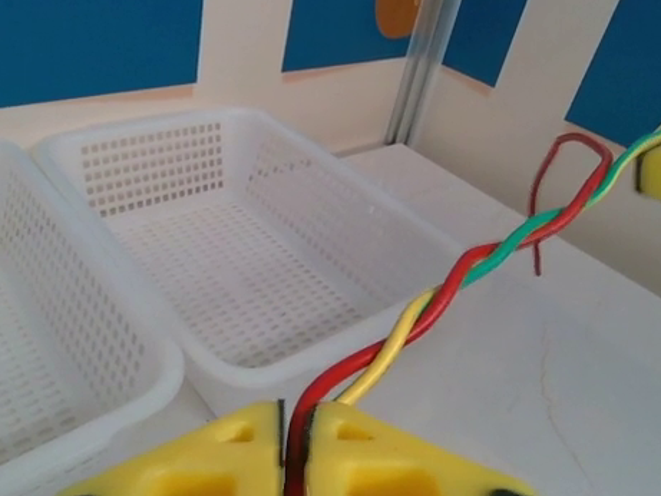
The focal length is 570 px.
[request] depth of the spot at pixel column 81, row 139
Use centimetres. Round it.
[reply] 52cm
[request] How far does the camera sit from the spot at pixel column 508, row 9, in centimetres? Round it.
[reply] 77cm
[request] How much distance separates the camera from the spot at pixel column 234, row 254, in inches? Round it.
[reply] 23in
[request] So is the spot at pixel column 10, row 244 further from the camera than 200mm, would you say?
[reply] yes
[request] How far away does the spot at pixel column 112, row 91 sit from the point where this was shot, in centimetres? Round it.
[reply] 56cm
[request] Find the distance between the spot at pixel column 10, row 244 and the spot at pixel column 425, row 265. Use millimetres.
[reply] 372mm
